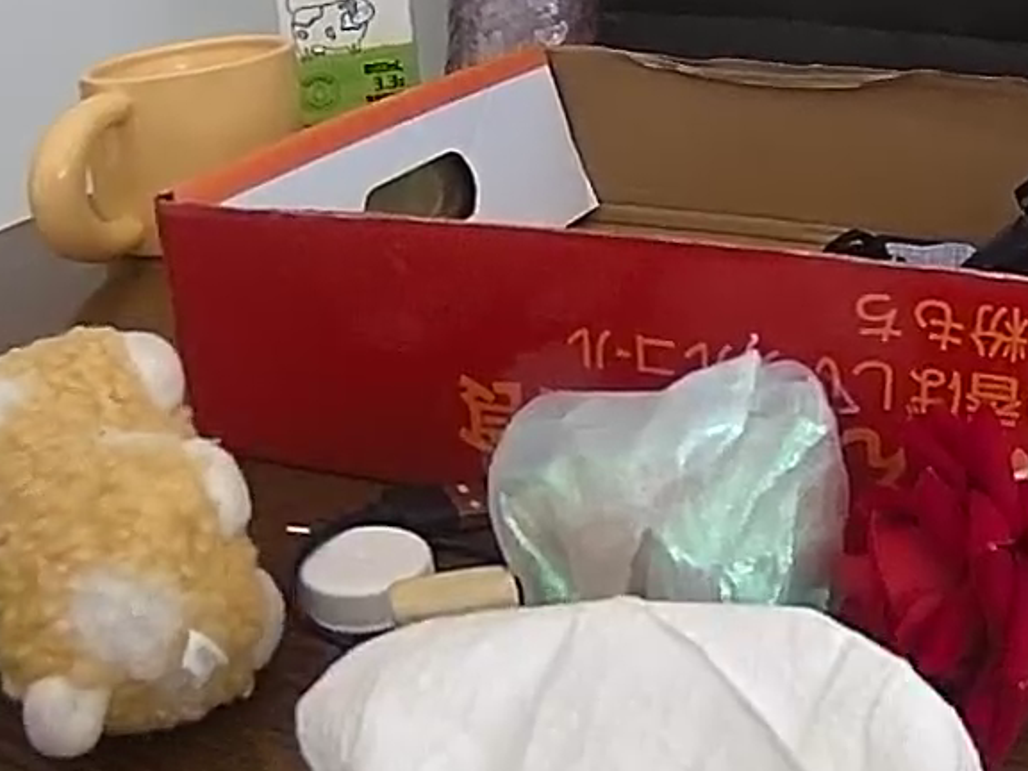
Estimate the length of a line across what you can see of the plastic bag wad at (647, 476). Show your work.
Real size ≈ 6.1 cm
Edges: (486, 475), (845, 479)
Size in pixels = sqrt((845 - 486)^2 + (479 - 475)^2) = 359 px
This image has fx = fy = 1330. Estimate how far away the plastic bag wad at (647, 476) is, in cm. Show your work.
Distance = focal length * real size / size in pixels = 1330 * 6.1 / 359 = 22.6 cm
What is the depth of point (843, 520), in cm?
23.0
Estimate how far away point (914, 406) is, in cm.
26.2
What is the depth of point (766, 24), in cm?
61.7
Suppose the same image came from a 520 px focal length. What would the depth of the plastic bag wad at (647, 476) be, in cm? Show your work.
Distance = focal length * real size / size in pixels = 520 * 6.1 / 359 = 8.8 cm
